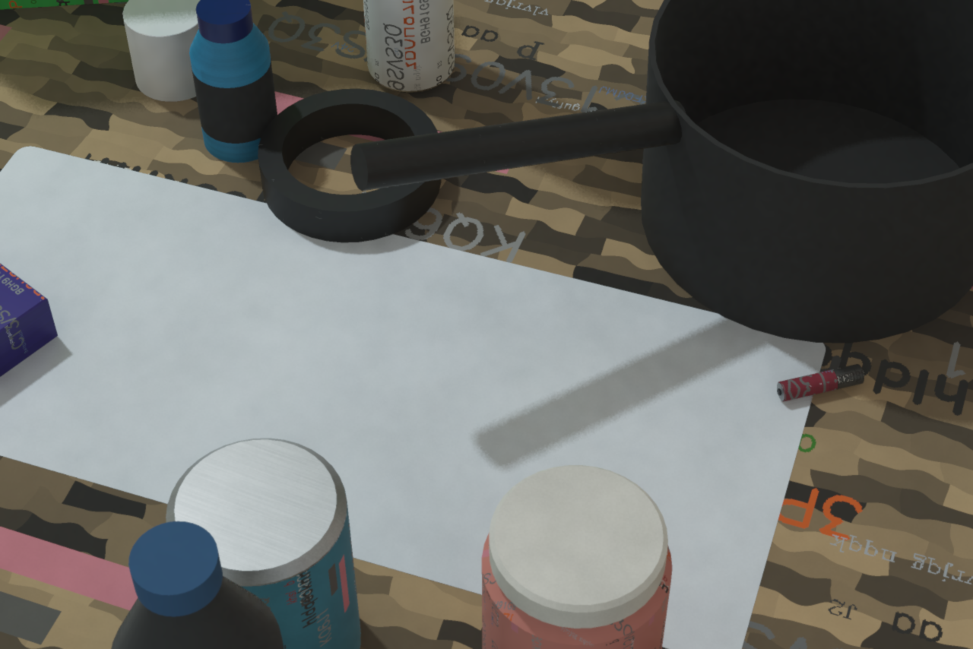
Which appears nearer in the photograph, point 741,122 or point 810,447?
point 810,447

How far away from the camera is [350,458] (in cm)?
86.4

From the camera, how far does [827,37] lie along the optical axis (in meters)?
1.004

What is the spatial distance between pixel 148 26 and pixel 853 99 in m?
0.416

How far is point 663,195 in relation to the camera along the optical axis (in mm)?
916

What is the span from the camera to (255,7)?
43.53 inches

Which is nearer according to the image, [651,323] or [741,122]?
[651,323]

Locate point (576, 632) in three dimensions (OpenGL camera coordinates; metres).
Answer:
(0.034, -0.117, -0.663)

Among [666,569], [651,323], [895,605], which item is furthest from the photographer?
[651,323]

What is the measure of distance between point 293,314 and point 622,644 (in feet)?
1.077

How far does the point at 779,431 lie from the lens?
0.875m

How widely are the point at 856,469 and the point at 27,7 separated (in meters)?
0.599

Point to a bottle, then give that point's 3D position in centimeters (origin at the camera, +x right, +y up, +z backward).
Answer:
[232, 80], at (-14.1, 13.5, -96.3)

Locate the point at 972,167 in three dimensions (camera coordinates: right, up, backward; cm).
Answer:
(23.4, 7.5, -83.6)

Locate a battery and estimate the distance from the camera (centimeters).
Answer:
(820, 382), 88.3 centimeters

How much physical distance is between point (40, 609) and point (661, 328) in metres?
0.346

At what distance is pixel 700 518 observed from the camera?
83.9 centimetres

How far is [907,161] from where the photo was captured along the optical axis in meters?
1.002

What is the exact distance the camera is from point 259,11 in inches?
43.41
